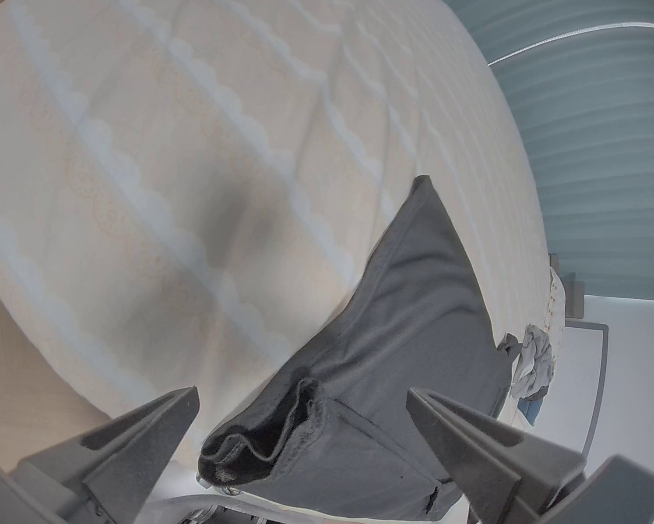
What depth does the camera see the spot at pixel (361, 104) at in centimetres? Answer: 18.9
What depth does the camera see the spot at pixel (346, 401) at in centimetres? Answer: 16.0
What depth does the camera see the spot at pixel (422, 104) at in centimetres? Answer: 25.3
